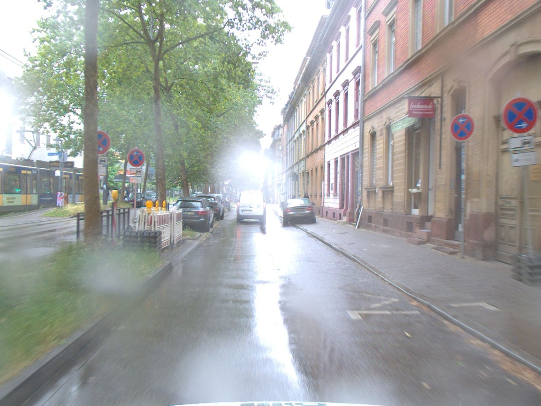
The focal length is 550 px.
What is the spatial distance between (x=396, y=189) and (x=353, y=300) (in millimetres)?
11416

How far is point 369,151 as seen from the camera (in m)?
23.5

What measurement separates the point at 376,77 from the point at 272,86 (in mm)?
17536

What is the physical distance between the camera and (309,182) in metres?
45.6

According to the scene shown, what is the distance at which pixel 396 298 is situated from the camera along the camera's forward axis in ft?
28.2

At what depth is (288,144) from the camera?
2778 inches

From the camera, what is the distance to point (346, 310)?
7571 mm

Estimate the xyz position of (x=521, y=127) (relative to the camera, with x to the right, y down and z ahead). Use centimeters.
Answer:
(415, -119, 915)

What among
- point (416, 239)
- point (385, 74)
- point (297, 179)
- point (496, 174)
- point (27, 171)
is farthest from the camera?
point (297, 179)

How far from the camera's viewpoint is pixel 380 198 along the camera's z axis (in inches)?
844

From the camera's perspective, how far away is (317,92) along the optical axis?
41.7 meters

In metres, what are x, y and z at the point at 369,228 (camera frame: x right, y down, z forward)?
(4.04, 0.98, 22.32)

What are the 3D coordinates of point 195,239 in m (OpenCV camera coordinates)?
(-2.72, 1.24, 19.69)

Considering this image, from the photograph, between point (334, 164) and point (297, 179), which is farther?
point (297, 179)

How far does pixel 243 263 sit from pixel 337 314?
18.2 ft

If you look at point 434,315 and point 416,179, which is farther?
point 416,179

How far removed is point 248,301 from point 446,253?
649 centimetres

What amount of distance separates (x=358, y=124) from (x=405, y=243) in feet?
36.9

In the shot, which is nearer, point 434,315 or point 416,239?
point 434,315

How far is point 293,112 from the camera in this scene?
63.8 m

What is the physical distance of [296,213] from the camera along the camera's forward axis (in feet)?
99.3

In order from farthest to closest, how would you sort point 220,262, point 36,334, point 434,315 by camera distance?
point 220,262, point 434,315, point 36,334

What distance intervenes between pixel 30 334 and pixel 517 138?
786cm
